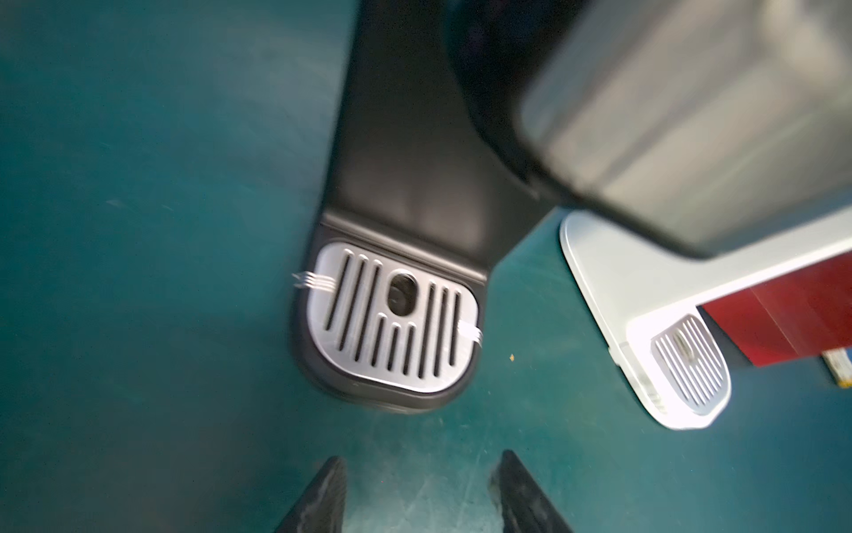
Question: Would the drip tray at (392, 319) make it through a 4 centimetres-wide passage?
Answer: No

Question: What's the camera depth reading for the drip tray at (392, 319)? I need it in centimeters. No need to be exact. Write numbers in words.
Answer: Seventeen centimetres

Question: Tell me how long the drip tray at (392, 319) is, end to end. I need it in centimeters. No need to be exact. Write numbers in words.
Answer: Ten centimetres

